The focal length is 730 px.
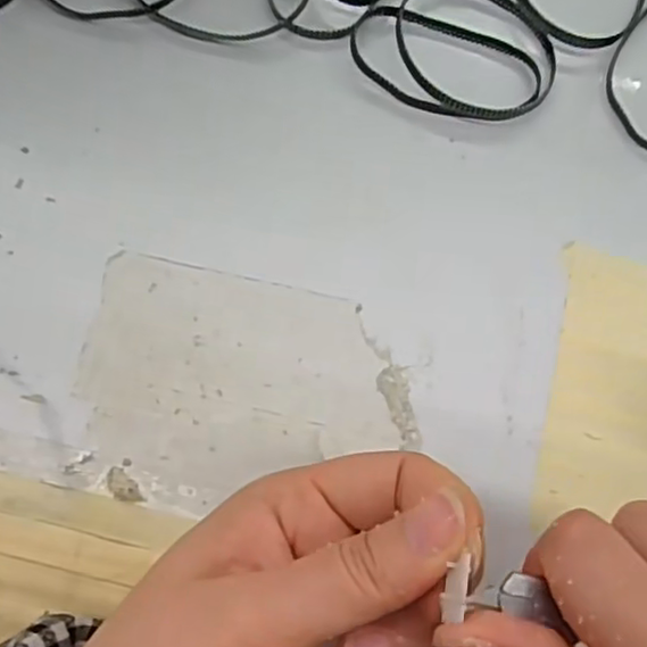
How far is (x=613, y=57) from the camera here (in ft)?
0.961

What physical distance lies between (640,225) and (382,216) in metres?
0.099

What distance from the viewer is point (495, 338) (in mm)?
264

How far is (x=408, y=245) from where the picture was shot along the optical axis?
27.4cm

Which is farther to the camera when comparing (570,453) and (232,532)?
(570,453)

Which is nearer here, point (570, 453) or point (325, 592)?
point (325, 592)

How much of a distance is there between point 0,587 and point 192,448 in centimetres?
7.3

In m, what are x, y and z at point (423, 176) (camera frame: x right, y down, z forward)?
(0.038, -0.054, 0.280)

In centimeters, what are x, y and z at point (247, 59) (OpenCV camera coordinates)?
(-2.8, -9.8, 29.5)

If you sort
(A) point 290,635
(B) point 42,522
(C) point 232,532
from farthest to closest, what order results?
1. (B) point 42,522
2. (C) point 232,532
3. (A) point 290,635

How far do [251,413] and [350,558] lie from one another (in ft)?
0.328

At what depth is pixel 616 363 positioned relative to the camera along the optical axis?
26.0 cm

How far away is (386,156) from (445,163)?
0.073 ft

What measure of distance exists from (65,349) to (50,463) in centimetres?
3.9

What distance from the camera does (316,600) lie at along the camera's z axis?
15.8 centimetres

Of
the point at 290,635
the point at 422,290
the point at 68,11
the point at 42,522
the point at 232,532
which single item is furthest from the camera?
the point at 68,11

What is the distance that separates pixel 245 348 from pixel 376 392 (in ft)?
0.161

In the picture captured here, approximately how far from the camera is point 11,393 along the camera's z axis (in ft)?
0.845

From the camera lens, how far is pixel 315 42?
29.5 cm

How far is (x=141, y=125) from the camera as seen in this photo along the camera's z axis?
0.289 metres

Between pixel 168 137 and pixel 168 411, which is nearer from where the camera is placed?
pixel 168 411

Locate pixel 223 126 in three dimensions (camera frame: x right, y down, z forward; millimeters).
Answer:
(-36, -72, 288)

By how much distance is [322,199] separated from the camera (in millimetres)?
279
